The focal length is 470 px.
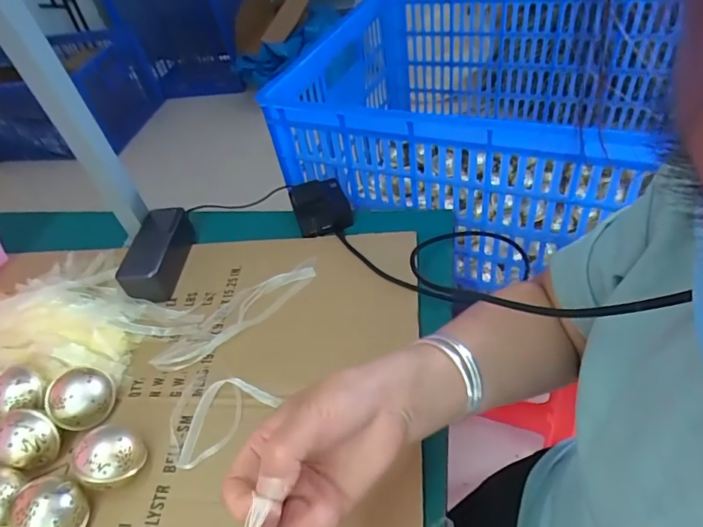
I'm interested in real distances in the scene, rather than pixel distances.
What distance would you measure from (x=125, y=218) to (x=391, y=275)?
1.210 ft

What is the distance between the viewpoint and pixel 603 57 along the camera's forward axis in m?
0.903

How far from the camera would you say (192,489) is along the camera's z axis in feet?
1.378

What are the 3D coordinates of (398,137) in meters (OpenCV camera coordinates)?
(0.060, -0.163, 0.612)

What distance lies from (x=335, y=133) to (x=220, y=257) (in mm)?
231

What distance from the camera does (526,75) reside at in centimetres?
99.8

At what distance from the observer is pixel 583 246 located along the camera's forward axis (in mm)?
376

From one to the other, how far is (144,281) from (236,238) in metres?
0.149

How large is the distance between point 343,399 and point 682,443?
0.176 meters

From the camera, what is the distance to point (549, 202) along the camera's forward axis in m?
0.580

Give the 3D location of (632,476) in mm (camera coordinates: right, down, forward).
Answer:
(157, 119, 271)

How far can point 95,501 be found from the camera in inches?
16.42

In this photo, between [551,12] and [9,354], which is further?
[551,12]

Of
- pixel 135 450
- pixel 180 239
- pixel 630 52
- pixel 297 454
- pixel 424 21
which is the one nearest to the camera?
pixel 297 454

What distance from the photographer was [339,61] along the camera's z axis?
872 millimetres

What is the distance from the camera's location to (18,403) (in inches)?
17.85

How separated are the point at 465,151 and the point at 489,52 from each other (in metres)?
0.546

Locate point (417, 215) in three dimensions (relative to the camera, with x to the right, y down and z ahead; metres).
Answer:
(0.089, -0.066, 0.651)

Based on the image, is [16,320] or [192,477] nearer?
[192,477]

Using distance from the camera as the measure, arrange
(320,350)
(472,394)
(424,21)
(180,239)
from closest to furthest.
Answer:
(472,394) < (320,350) < (180,239) < (424,21)

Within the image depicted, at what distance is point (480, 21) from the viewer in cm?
95.4

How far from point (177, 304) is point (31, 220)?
1.496 feet

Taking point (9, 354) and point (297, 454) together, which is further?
point (9, 354)
